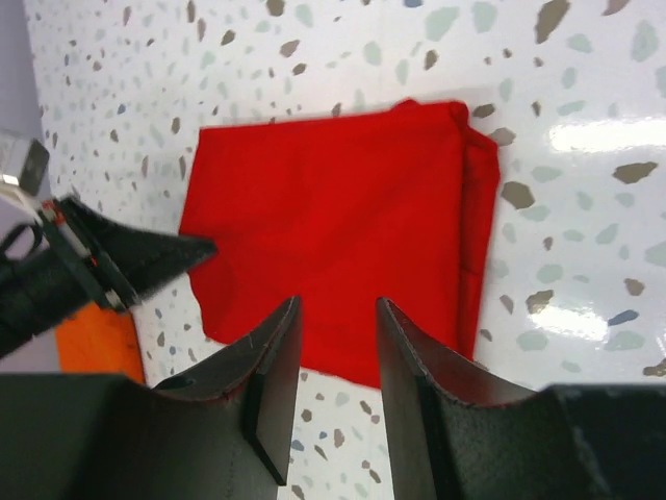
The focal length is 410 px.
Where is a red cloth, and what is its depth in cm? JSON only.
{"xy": [346, 213], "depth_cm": 32.5}
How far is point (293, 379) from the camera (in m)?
0.123
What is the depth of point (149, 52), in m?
0.445
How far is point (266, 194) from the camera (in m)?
0.364
